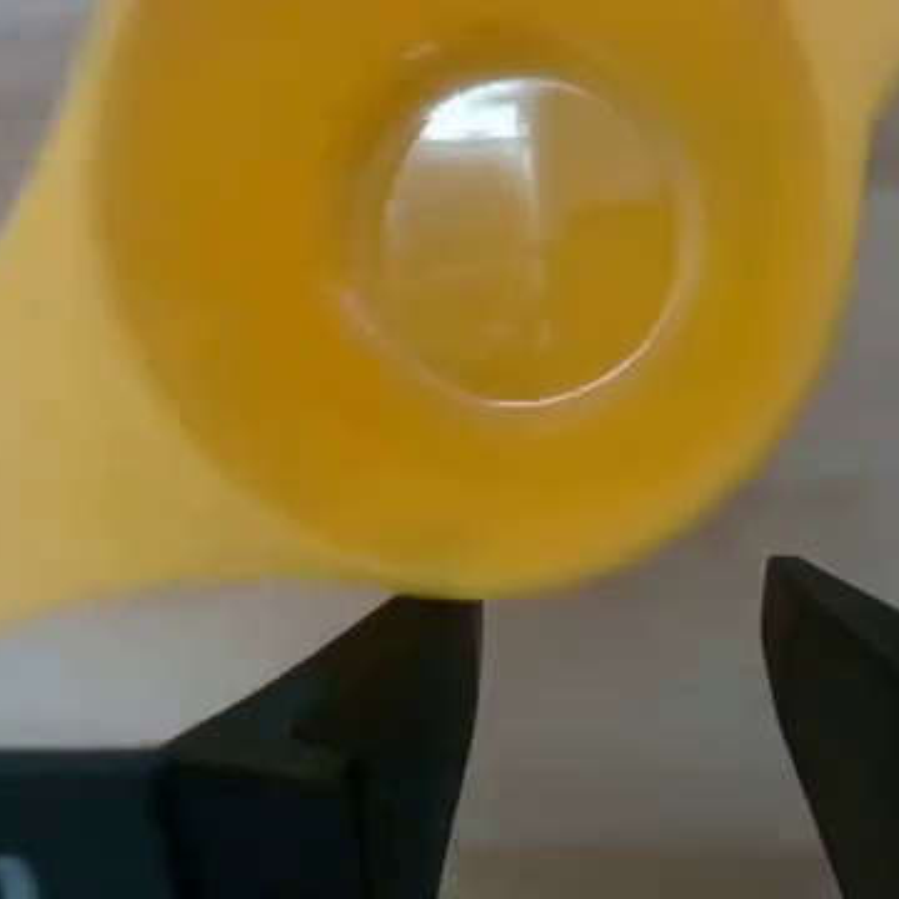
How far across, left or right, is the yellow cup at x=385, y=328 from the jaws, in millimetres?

left 36mm

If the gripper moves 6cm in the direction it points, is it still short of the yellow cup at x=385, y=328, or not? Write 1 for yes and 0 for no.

0

